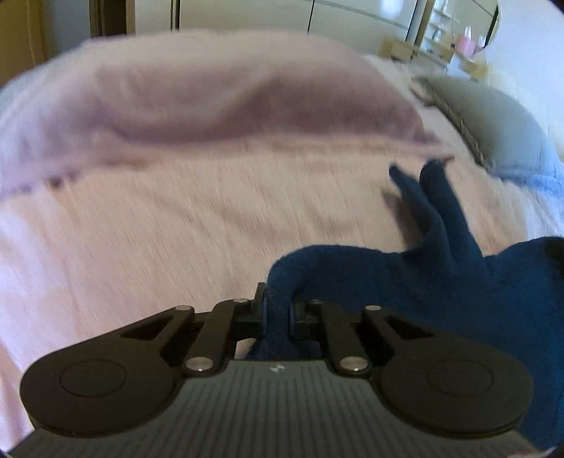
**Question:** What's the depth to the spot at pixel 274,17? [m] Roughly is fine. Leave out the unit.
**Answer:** 1.24

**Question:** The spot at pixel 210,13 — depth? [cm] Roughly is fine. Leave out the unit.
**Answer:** 114

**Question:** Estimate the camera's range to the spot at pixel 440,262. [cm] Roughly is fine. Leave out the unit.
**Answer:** 20

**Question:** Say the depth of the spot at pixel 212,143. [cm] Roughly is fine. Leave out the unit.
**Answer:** 30

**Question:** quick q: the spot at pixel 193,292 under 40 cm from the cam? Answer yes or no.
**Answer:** Yes.

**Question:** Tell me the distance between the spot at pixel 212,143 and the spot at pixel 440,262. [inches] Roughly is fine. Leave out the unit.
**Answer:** 11

